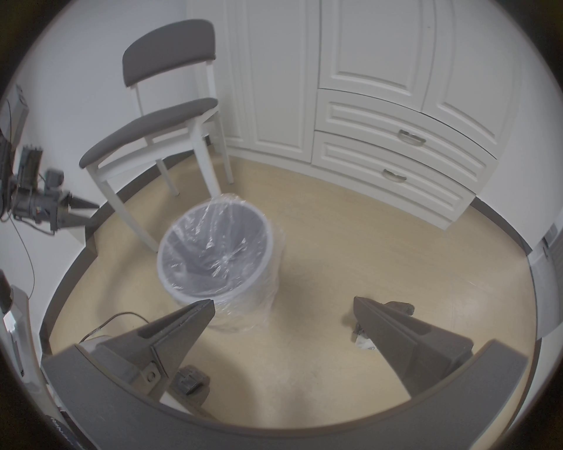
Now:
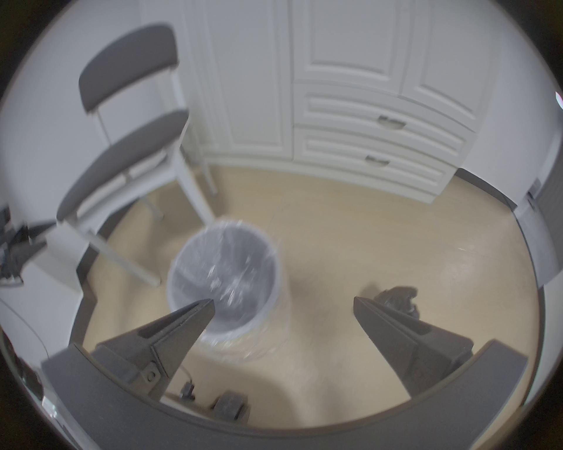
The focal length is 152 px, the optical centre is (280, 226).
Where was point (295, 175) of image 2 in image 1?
[311, 179]
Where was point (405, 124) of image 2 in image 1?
[425, 141]
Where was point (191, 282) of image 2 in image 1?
[184, 247]
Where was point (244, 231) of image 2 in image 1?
[245, 208]
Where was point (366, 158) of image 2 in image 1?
[383, 171]
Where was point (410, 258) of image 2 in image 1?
[413, 279]
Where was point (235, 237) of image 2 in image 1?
[236, 214]
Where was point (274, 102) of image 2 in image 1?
[300, 104]
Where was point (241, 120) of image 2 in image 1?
[267, 118]
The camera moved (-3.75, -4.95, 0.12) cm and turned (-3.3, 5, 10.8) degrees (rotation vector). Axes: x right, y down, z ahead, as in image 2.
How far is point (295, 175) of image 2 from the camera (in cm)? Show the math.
Same point in image 1: (311, 179)
Lens distortion: small
With the camera's turn undone = (311, 179) rotated by (3.3, -5, -10.8) degrees = (288, 166)
Shift in y = 166 - 175 = -9 px, too small to triangulate
Depth ~ 80.5 cm
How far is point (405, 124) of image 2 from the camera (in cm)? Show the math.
Same point in image 1: (425, 141)
Lens distortion: too large to triangulate
Depth ~ 40.7 cm
